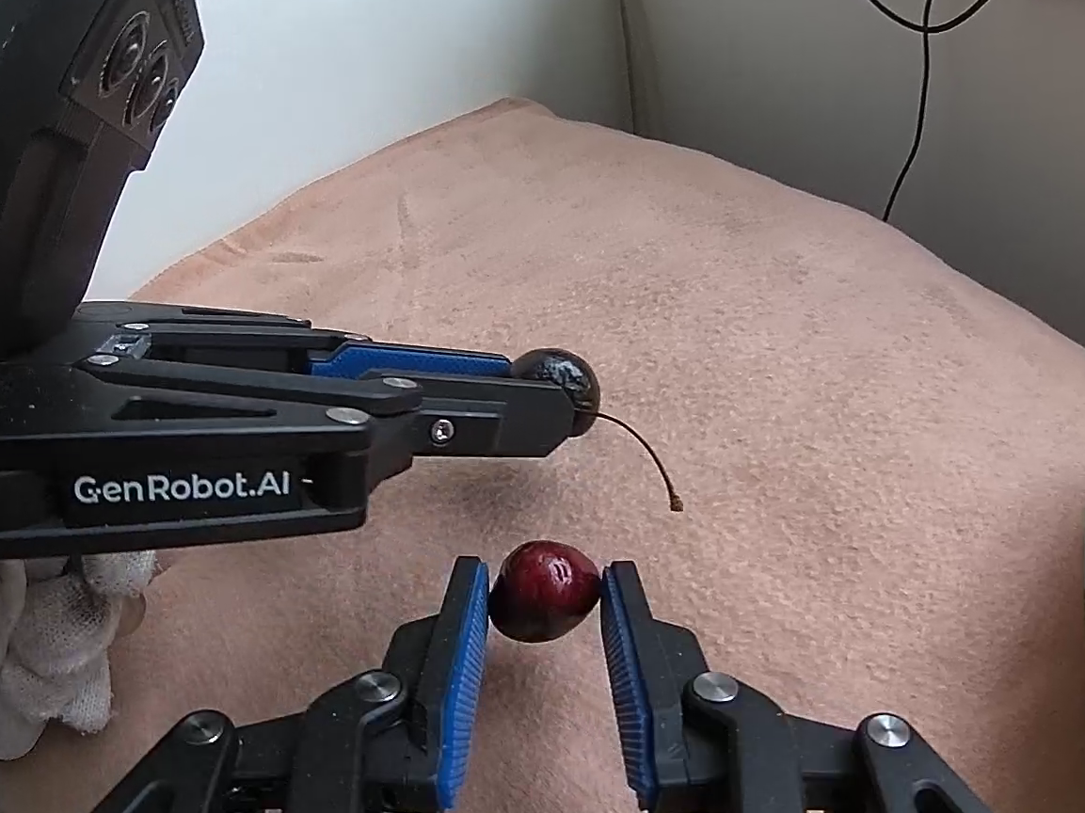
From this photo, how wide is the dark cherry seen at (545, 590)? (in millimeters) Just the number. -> 21
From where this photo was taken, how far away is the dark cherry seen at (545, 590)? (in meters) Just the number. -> 0.116
